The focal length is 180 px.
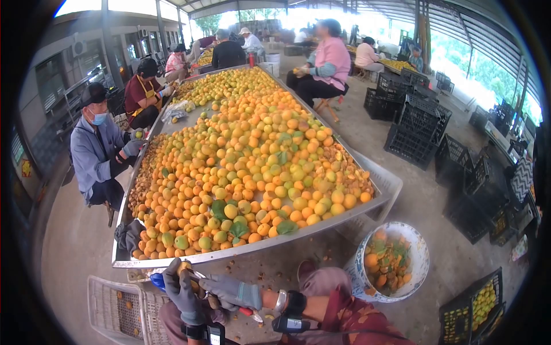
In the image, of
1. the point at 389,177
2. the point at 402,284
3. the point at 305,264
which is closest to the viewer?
the point at 402,284

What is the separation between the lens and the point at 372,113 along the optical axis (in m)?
1.850

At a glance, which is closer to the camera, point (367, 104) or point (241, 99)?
point (241, 99)

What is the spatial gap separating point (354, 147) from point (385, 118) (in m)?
0.701

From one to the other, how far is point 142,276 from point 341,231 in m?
1.237

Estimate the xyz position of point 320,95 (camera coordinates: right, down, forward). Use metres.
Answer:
(0.390, -0.656, 1.517)

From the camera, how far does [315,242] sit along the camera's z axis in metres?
0.878

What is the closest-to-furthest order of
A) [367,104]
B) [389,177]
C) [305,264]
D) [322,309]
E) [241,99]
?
1. [322,309]
2. [305,264]
3. [389,177]
4. [241,99]
5. [367,104]

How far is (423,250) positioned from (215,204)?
0.804 meters

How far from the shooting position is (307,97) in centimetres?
142.8

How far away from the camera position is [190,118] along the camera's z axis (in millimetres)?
1147

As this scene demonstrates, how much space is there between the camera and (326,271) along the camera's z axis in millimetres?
379

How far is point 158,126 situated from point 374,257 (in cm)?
146.0

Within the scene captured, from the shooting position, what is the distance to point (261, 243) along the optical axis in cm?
45.2

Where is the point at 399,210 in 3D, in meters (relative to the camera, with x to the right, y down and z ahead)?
(0.830, 0.305, 0.977)

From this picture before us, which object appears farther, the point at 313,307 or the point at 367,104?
the point at 367,104

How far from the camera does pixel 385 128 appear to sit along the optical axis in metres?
1.633

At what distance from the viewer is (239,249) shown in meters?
0.438

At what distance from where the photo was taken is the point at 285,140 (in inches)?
28.10

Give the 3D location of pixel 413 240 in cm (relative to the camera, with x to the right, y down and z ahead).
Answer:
(56.0, 30.8, 52.6)

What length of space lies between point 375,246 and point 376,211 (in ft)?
1.610

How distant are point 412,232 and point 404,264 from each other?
0.444ft

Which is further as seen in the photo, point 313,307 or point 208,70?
point 208,70
